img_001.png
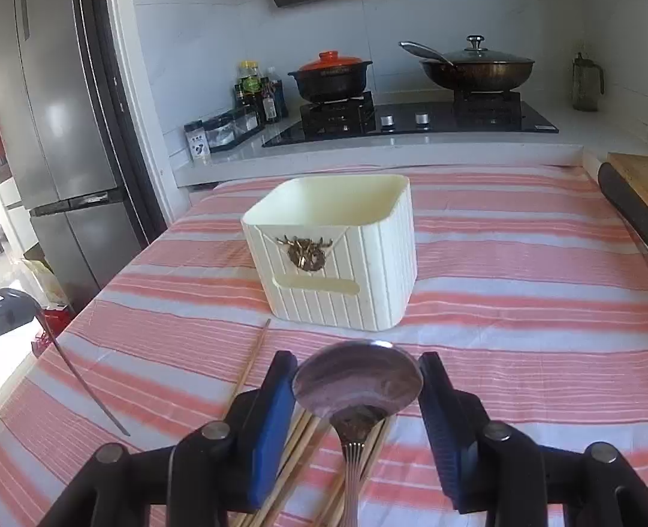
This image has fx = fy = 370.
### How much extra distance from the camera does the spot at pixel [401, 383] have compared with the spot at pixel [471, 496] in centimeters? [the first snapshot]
5.3

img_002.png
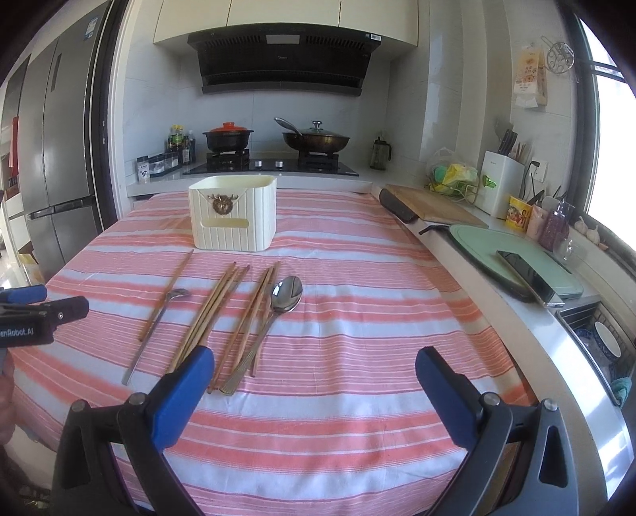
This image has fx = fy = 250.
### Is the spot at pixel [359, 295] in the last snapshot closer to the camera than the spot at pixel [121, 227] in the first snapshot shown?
yes

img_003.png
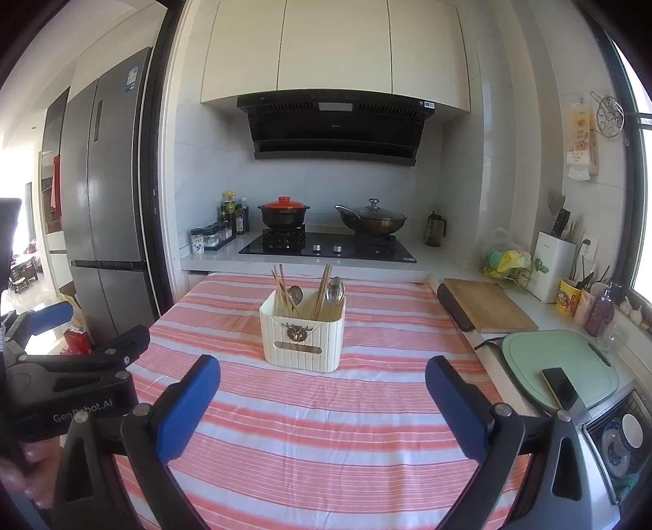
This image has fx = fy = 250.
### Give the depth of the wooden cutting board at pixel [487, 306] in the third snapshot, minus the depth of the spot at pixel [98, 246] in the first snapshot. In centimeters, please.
-57.9

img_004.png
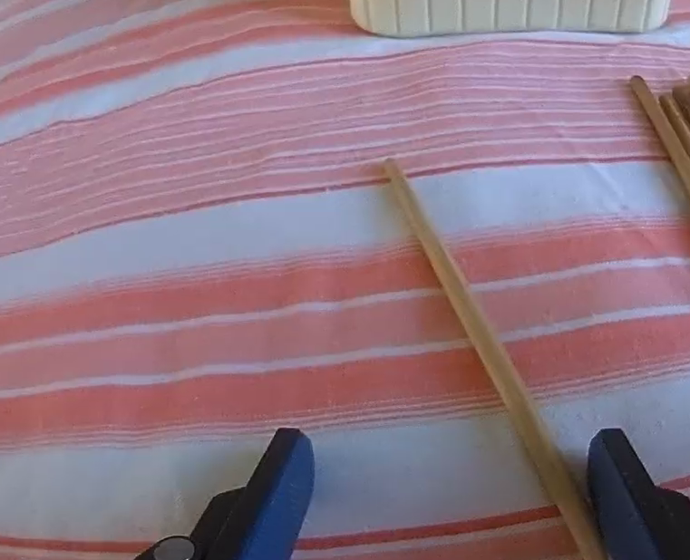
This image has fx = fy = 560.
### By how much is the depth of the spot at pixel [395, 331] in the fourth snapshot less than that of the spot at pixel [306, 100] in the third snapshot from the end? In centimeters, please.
98.9

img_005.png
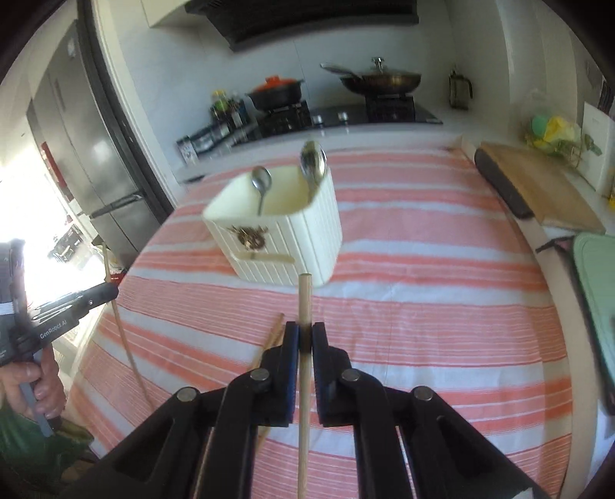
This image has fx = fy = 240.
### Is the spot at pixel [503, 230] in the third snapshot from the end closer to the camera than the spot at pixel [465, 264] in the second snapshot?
no

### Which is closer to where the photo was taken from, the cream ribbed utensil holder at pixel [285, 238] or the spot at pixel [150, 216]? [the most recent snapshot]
cream ribbed utensil holder at pixel [285, 238]

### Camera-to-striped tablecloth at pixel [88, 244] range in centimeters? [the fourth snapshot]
18.2

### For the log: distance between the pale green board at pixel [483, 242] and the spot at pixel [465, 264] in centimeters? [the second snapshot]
11.1

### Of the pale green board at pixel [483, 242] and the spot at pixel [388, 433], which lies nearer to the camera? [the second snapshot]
spot at pixel [388, 433]

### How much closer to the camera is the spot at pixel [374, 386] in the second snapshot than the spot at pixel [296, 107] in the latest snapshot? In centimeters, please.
57.3

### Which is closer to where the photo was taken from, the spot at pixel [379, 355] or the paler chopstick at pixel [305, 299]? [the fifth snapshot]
paler chopstick at pixel [305, 299]

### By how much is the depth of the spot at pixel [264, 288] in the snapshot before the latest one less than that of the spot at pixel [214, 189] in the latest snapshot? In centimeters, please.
50.0

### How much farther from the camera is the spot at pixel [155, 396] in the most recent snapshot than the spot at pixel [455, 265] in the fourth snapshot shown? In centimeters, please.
10.2

